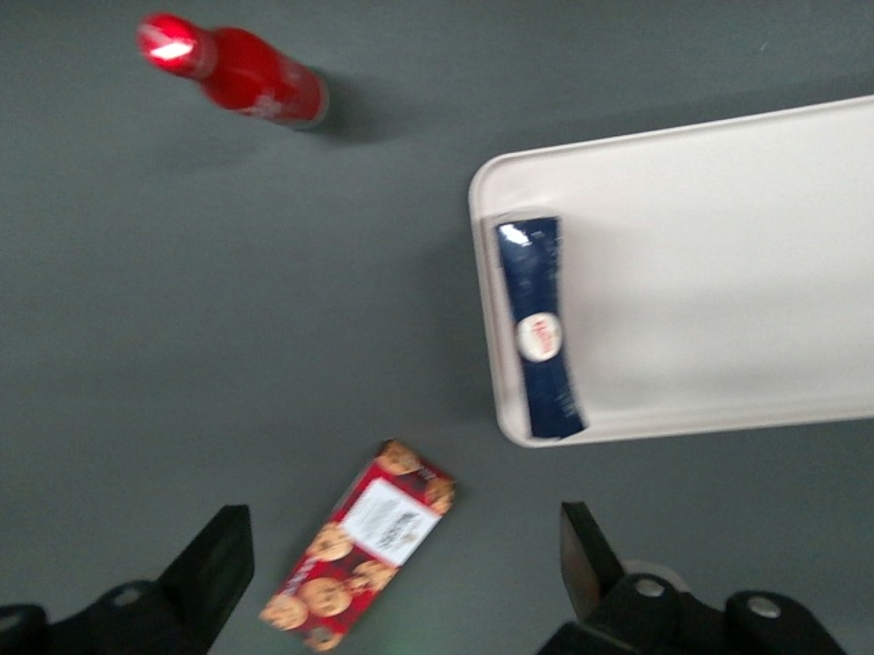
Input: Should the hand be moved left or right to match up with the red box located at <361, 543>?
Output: left
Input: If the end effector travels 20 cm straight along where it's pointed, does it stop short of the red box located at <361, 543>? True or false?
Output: true
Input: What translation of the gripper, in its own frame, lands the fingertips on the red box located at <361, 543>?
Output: 6.3 cm left, then 20.3 cm down, then 31.3 cm forward
